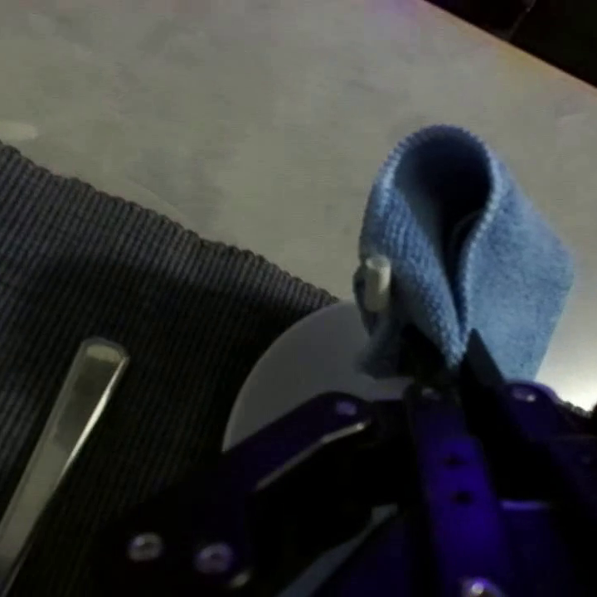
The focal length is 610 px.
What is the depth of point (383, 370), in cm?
16.0
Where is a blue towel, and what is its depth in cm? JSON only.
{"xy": [472, 247], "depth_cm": 14.4}
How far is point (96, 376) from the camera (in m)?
0.201
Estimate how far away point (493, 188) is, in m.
0.146
